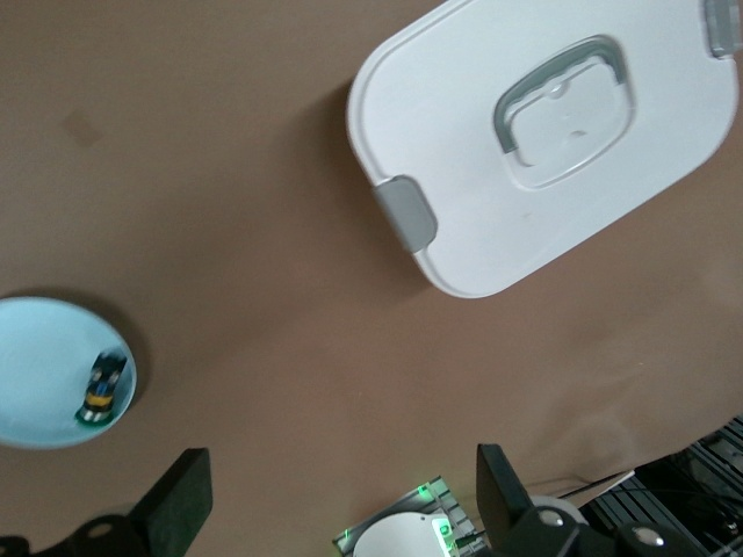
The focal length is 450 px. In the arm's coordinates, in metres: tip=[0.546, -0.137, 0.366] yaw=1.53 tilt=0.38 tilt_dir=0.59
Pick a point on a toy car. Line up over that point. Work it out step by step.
Toy car: pixel (102, 386)
Spot straight below the gripper: (287, 215)
Offset right in the picture ≈ -0.217 m
Offset up in the picture ≈ -0.163 m
Picture right, in the arm's axes = (cos(yaw), sin(yaw)) = (cos(1.53), sin(1.53)) = (0.041, 0.999)
Picture up, in the arm's axes = (-sin(yaw), cos(yaw)) = (-0.999, 0.041)
Move = offset right * picture right + offset up * picture up = -0.217 * (0.041, 0.999) + (-0.163) * (-0.999, 0.041) = (0.154, -0.223) m
New position = tip + move = (0.546, -0.137) + (0.154, -0.223) = (0.700, -0.360) m
Distance to move = sqrt(0.154^2 + (-0.223)^2) = 0.271 m
Lined up already (within 0.02 m)? 0.271 >= 0.02, so no
